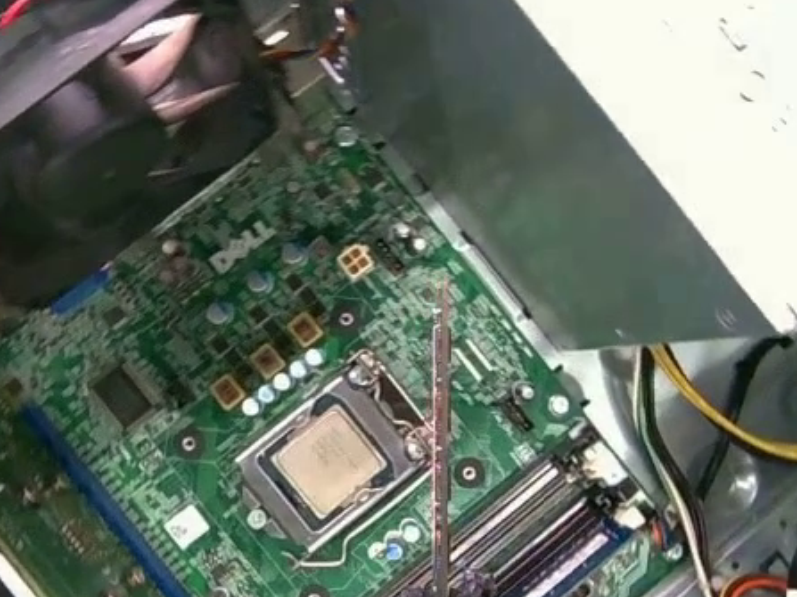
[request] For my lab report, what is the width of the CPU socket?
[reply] approx. 67 mm
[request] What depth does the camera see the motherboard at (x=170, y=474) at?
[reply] approx. 264 mm
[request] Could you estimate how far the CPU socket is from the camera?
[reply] approx. 262 mm
